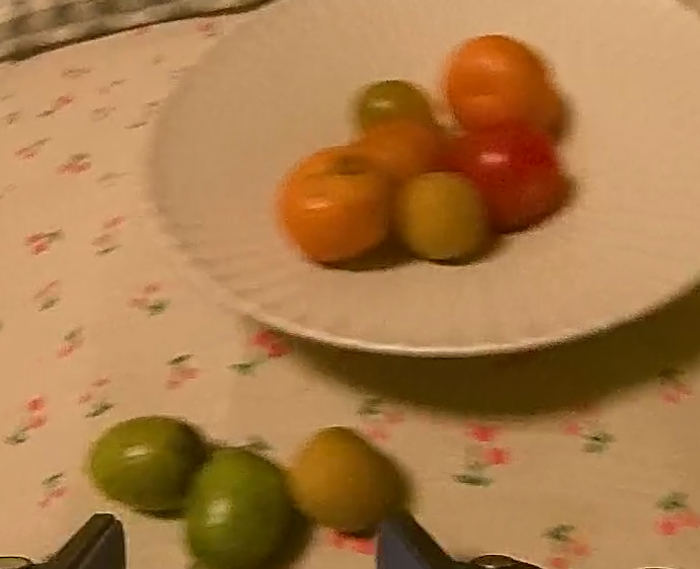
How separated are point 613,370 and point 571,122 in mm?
105

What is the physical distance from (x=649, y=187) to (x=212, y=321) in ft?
0.500

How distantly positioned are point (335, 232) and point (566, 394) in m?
0.081

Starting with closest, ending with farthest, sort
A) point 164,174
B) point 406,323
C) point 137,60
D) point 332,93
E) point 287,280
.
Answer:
point 406,323 < point 287,280 < point 164,174 < point 332,93 < point 137,60

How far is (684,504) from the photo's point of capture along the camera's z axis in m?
0.181

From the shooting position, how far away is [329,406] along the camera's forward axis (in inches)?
8.76

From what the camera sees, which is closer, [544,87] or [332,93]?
[544,87]

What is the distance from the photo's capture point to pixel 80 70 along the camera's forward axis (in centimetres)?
39.6

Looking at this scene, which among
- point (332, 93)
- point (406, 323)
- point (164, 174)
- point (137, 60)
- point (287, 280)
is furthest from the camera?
point (137, 60)

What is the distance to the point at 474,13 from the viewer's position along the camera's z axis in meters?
0.305

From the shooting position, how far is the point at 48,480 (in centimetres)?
22.3

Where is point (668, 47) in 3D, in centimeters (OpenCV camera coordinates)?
(12.1, -9.0, 25.8)

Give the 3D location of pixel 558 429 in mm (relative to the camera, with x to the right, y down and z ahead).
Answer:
(59, 39, 203)

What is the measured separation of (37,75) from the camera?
15.87 inches

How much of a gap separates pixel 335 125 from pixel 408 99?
3.6cm

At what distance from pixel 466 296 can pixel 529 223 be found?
1.80 inches

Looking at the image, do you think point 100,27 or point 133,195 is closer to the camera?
point 133,195

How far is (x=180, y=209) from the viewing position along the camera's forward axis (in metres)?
0.239

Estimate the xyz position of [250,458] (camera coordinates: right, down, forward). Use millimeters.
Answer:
(-26, 46, 196)

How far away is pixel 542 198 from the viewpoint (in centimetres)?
23.6

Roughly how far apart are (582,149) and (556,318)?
10.2 centimetres

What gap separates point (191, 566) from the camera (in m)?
0.196

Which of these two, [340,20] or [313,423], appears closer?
[313,423]
